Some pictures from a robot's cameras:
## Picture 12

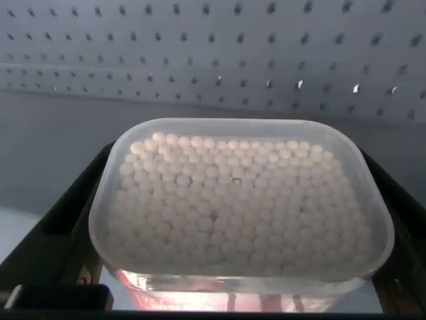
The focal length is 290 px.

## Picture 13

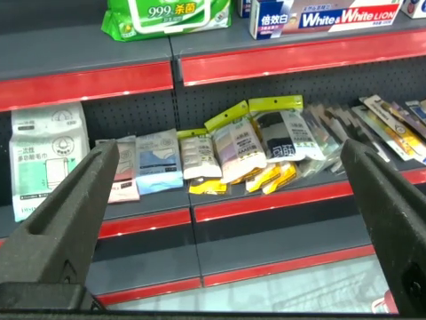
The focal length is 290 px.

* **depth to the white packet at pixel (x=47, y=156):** 28.5 in
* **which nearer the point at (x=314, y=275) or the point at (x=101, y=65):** the point at (x=101, y=65)
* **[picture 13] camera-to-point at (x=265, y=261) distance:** 41.5 in
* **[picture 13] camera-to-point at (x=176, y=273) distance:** 40.7 in
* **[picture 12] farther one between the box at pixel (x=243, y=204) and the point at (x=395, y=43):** the point at (x=395, y=43)
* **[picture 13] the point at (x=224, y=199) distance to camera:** 30.2 in
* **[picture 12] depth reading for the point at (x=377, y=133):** 11.2 in
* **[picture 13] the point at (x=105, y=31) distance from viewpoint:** 18.8 in
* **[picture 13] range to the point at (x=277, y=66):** 18.1 in
